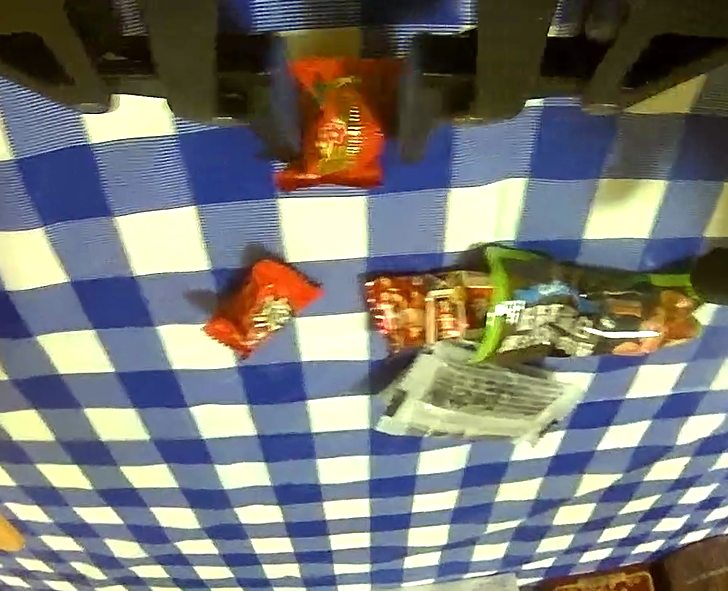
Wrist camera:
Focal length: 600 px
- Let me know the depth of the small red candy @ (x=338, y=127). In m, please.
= 0.134
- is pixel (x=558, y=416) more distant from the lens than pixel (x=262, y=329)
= yes
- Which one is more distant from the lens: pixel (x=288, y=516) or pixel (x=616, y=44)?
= pixel (x=288, y=516)
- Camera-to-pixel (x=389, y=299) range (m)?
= 0.214
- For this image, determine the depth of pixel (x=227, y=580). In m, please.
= 0.449
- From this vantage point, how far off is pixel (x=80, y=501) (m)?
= 0.337
